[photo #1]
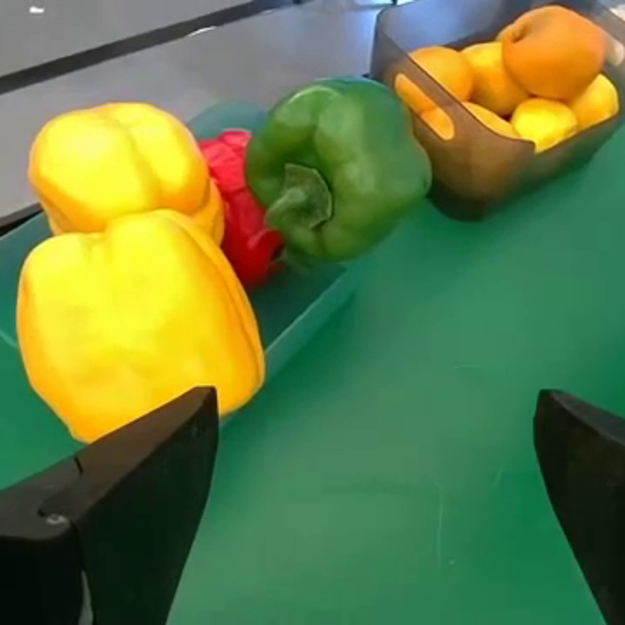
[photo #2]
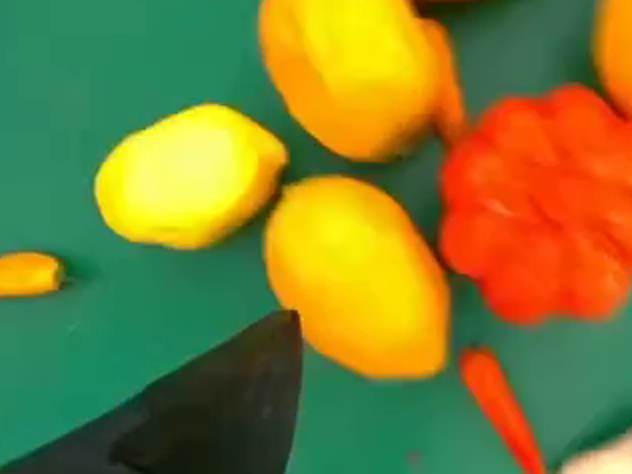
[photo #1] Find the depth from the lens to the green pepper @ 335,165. 225 mm
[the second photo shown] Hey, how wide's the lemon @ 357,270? 62 mm
